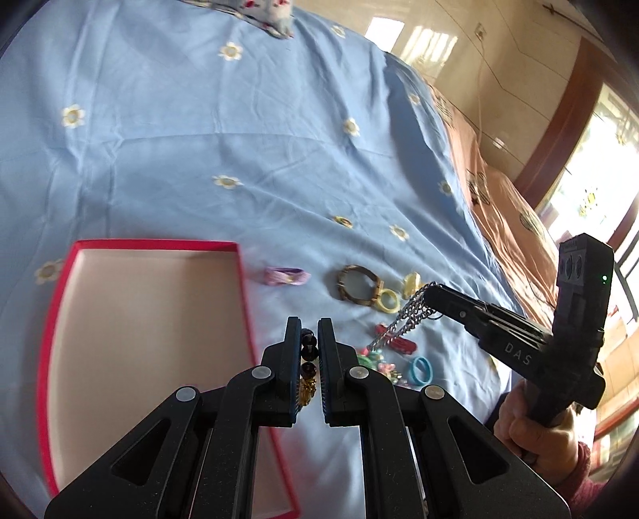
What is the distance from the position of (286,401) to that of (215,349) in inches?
6.76

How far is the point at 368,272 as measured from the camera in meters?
0.342

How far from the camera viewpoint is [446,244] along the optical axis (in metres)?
0.556

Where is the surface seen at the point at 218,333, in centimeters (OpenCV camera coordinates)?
(-8.9, 7.0, 22.7)

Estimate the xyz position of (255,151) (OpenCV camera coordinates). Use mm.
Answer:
(-99, -209, 423)

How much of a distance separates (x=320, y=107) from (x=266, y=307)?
1.498ft

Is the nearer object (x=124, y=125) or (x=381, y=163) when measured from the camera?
(x=124, y=125)

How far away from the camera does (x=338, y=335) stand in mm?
271

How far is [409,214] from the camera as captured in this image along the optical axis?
0.575 m

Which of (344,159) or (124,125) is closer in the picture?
(124,125)

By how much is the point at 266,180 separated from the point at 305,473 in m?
0.421

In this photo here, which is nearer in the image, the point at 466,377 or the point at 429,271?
the point at 466,377

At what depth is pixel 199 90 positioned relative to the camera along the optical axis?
34.3 cm

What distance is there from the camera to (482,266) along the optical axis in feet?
1.799

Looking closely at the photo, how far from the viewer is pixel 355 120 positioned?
51.5 centimetres

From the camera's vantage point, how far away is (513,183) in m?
1.076

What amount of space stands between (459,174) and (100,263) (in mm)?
1024
